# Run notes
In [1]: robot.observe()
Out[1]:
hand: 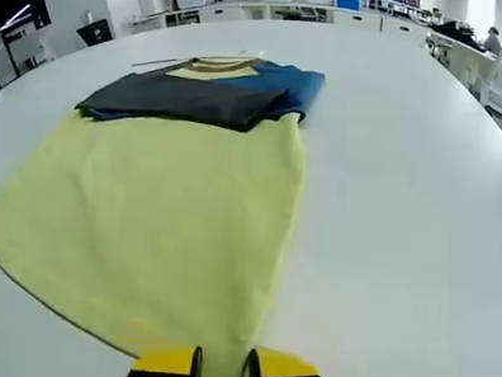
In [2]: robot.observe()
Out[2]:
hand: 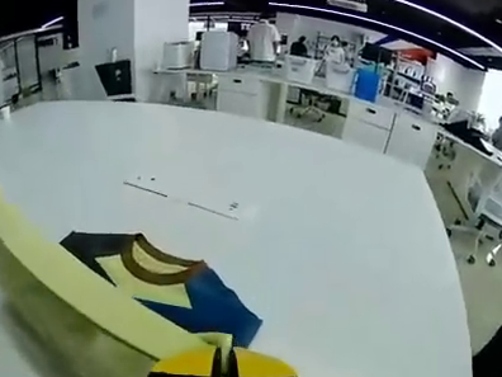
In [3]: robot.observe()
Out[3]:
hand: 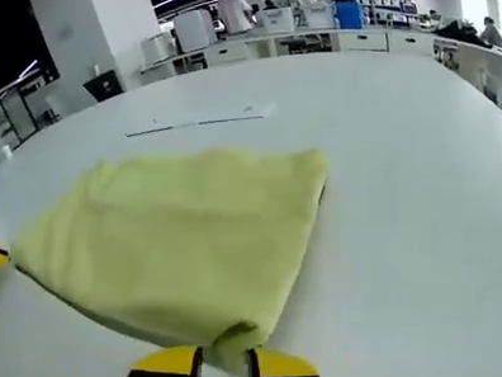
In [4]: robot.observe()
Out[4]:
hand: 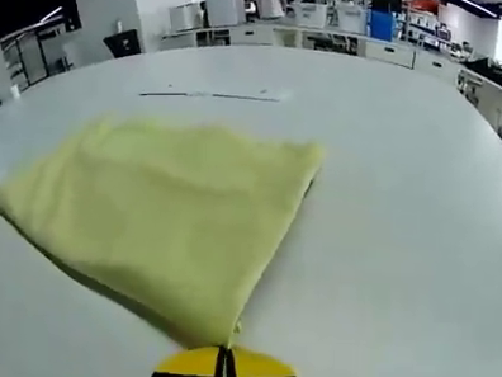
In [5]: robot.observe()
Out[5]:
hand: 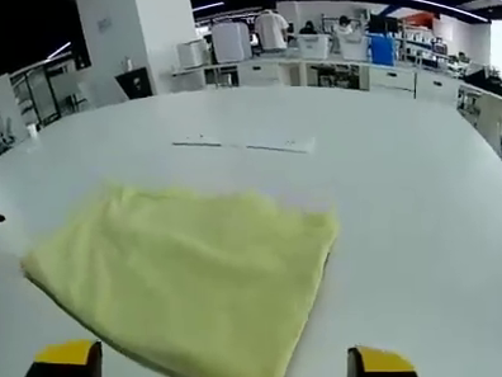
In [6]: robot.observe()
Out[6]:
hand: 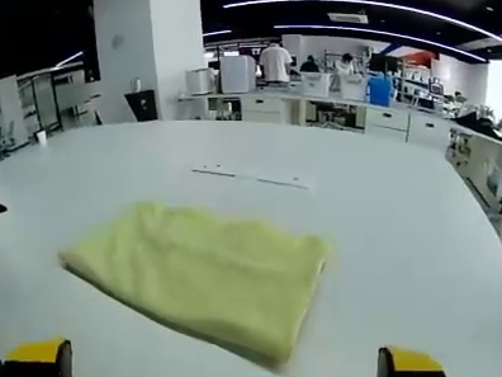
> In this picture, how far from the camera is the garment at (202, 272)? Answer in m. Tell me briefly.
Depth: 0.320 m.
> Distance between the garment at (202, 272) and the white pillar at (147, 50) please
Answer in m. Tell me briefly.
approx 2.782 m
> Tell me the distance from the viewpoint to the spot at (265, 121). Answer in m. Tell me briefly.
Estimated at 2.425 m.
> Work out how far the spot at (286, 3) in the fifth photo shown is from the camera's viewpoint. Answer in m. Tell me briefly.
About 5.309 m from the camera.
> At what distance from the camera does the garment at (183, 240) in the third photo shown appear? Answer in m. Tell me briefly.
Maybe 0.204 m.
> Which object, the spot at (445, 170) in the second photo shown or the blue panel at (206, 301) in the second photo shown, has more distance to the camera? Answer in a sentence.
My answer is the spot at (445, 170) in the second photo shown.
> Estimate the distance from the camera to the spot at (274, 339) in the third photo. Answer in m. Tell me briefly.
It's roughly 0.129 m from the lens.
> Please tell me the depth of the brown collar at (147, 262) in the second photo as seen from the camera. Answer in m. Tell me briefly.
Looks like 0.351 m.
